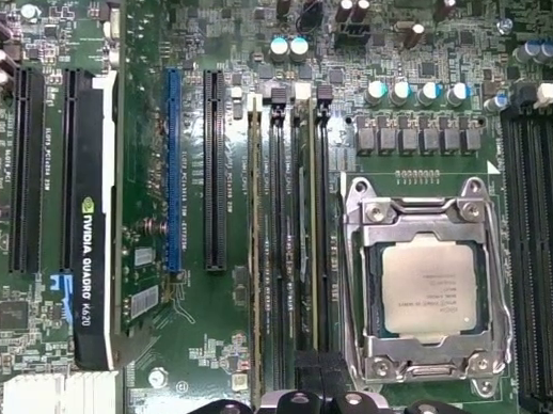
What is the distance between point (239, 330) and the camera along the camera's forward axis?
18.9 centimetres

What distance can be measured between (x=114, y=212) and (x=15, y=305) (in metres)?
0.098

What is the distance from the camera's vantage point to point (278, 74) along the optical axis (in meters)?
0.201

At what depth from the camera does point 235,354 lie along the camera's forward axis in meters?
0.188

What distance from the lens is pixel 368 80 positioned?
0.665 feet

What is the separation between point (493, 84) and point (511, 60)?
19 millimetres

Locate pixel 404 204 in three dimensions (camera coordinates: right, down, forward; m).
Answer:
(0.059, -0.001, 0.194)

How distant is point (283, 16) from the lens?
203mm

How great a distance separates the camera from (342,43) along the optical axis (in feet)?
0.659

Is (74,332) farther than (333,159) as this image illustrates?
No

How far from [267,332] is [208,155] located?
84mm

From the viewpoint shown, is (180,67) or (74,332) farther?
(180,67)

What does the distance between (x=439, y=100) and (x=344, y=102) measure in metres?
0.047

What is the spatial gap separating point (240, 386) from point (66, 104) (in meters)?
0.145

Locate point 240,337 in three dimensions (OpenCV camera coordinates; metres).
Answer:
(-0.016, 0.058, 0.189)

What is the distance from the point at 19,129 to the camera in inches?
7.27

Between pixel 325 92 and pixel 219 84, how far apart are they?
0.048m

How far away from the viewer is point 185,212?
0.635ft

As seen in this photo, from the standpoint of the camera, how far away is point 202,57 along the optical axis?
0.200m

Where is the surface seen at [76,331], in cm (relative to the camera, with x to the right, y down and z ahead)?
(-5.6, 3.5, 12.0)
